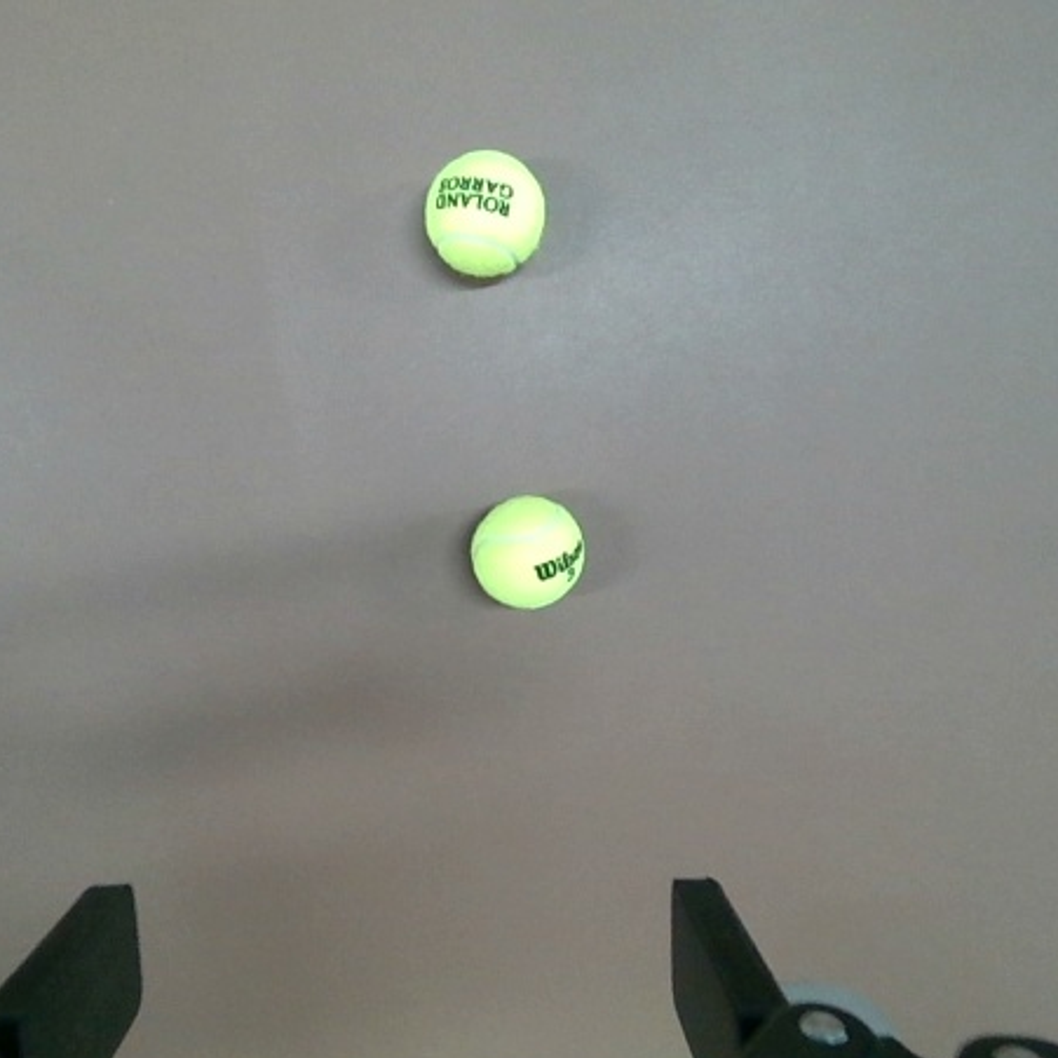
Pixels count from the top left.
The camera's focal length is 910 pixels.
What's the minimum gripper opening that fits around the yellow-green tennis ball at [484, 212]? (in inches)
Approx. 2.6 in.
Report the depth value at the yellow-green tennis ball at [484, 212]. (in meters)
Approx. 0.488 m.
